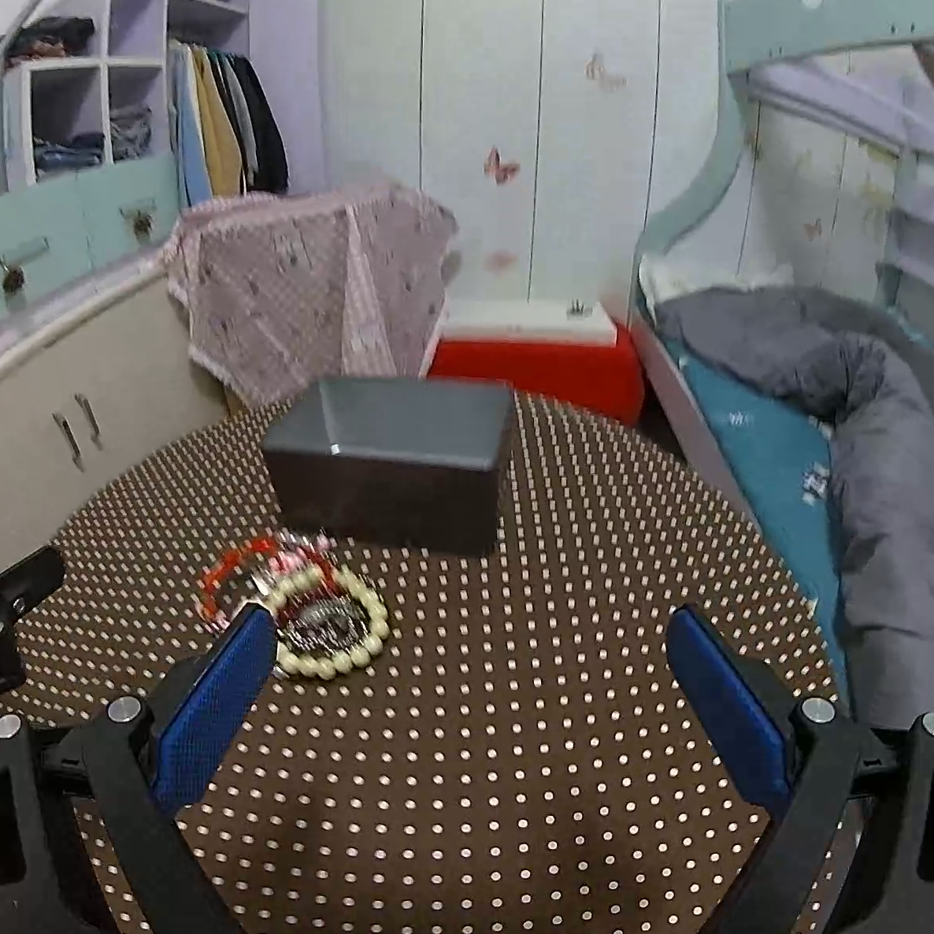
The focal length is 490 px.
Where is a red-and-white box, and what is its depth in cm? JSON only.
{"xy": [533, 353], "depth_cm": 144.5}
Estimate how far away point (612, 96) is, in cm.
119.5
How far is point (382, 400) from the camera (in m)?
0.310
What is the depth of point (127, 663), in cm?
21.5
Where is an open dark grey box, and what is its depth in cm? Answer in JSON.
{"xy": [392, 462], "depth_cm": 25.8}
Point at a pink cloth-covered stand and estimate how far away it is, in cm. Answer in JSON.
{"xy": [313, 298], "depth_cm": 98.8}
